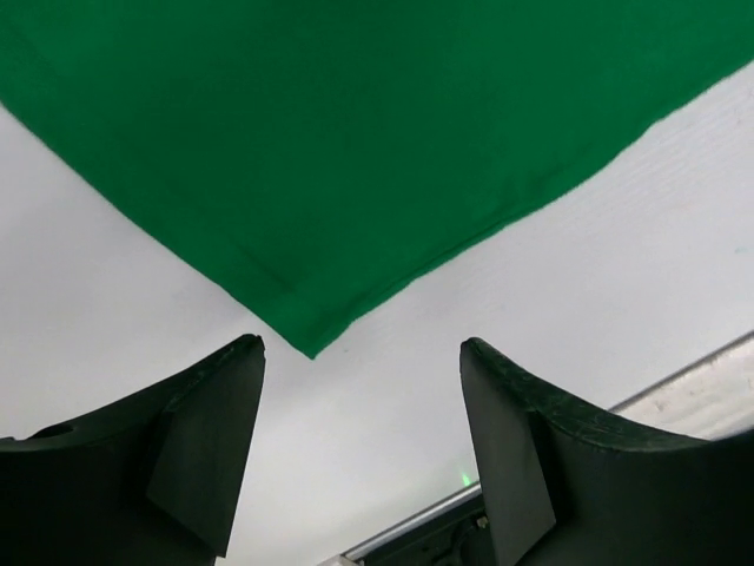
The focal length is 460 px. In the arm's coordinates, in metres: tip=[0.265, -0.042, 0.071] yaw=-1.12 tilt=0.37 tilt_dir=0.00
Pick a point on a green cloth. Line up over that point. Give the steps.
Green cloth: pixel (315, 150)
Spot straight below the gripper: (343, 255)
Error right in the picture ≈ -0.008 m
Error up in the picture ≈ 0.046 m
Picture right, in the arm's axes = (cos(yaw), sin(yaw)) = (cos(-1.12), sin(-1.12)) = (0.436, -0.900)
Picture up, in the arm's axes = (-sin(yaw), cos(yaw)) = (0.900, 0.436)
Move = error right × picture right + error up × picture up = -0.008 × (0.436, -0.900) + 0.046 × (0.900, 0.436) = (0.038, 0.027) m
Target = tip + move = (0.265, -0.042) + (0.038, 0.027) = (0.303, -0.015) m
Distance to move = √(0.038² + 0.027²) = 0.047 m
Already lined up (within 0.02 m)? 0.047 ≥ 0.02, so no
